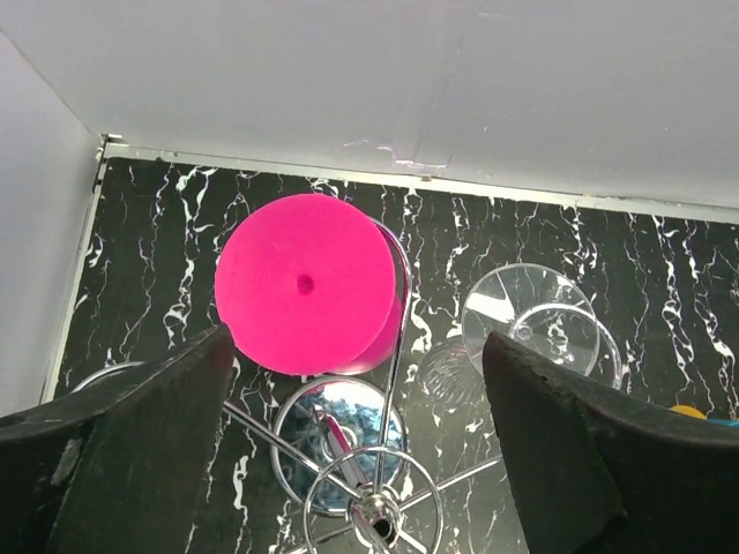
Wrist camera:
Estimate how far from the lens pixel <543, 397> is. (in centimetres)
Around 10.0 cm.
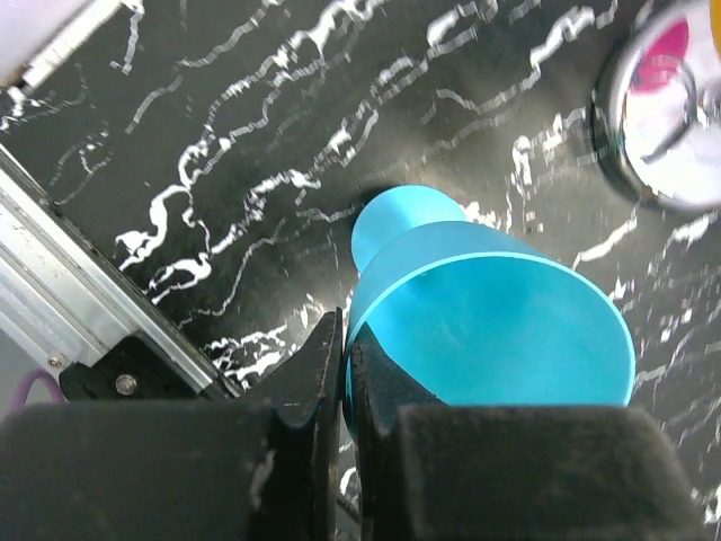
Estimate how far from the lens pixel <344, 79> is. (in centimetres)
Around 30.2 cm.
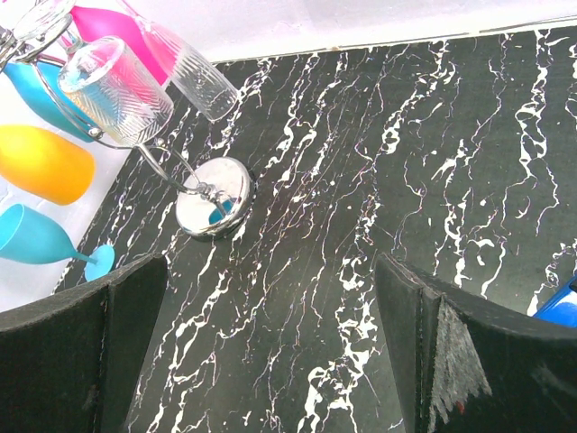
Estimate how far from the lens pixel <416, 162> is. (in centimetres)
Around 44.9 cm.
